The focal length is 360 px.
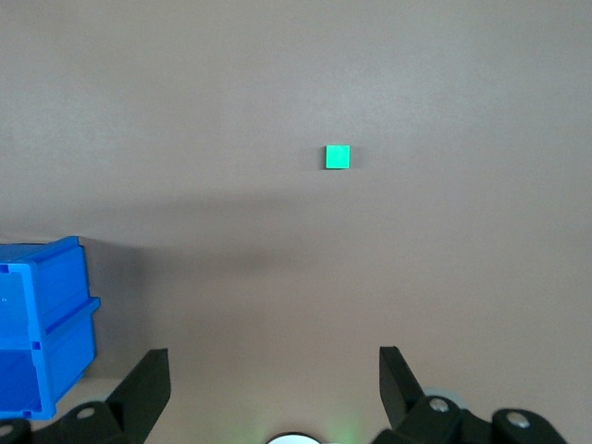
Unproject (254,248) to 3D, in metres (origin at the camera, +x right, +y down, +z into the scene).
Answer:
(-0.075, 0.043, 0.619)

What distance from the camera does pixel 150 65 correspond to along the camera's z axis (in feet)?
1.840

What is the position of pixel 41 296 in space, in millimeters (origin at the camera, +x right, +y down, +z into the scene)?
(-373, 106, 514)

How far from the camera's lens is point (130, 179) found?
600mm

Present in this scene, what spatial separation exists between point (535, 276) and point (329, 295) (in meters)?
0.355

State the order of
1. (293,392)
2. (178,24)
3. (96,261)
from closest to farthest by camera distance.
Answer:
(178,24), (96,261), (293,392)

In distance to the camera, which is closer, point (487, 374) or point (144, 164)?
point (144, 164)

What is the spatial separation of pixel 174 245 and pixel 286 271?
20.0 cm

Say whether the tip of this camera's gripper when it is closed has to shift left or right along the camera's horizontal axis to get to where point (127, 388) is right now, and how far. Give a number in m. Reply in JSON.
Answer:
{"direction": "left", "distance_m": 0.045}

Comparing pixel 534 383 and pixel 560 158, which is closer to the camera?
pixel 560 158

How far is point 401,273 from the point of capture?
619 mm

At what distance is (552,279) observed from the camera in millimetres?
612

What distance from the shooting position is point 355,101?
0.563 m

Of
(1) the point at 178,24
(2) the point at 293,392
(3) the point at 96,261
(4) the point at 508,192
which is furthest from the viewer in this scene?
(2) the point at 293,392

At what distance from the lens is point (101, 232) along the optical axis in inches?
24.45

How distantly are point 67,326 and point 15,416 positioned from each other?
139 mm

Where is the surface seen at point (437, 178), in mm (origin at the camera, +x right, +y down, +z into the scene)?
(227, -74, 583)

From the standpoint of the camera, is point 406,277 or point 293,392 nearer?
point 406,277

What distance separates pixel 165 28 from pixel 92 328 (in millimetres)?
538

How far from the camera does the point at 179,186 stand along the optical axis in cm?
60.0

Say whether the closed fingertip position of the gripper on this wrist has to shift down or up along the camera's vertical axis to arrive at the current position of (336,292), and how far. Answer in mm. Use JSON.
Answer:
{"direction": "down", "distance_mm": 62}

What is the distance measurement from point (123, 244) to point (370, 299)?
0.444 metres

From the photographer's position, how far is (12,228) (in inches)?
24.63

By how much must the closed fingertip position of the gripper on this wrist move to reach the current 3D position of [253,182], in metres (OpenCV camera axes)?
(-0.063, -0.127, 0.431)

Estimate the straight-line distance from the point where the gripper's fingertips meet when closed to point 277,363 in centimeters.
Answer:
54.0

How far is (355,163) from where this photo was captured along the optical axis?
583 mm

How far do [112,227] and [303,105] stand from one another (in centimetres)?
38.7
